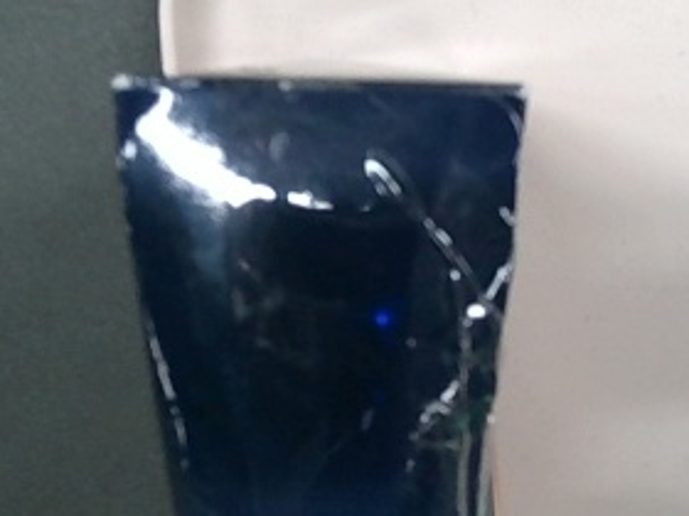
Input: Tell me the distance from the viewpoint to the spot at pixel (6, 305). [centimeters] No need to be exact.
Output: 23 cm.
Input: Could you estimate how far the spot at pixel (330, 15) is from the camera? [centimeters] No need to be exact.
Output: 21 cm.
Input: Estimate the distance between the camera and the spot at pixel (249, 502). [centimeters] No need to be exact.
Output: 11 cm.
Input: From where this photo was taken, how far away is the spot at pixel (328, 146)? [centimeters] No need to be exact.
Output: 10 cm.
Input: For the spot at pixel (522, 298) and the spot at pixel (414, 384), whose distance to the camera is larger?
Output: The spot at pixel (522, 298).
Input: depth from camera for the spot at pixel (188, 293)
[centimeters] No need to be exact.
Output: 11 cm.
